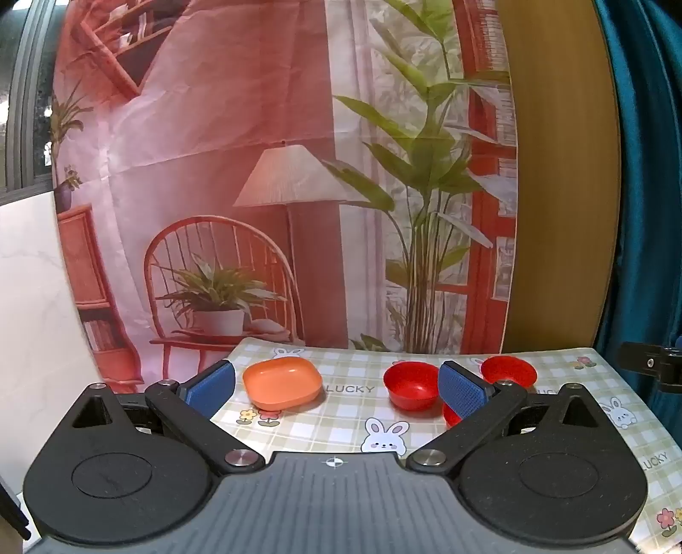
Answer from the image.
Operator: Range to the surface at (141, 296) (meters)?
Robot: 0.757 m.
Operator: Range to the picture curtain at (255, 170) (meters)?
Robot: 0.618 m.
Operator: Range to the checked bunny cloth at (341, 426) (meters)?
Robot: 0.503 m.
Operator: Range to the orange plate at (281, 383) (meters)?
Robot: 0.611 m.
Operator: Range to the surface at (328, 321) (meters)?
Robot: 0.779 m.
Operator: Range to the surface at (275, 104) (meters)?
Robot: 0.562 m.
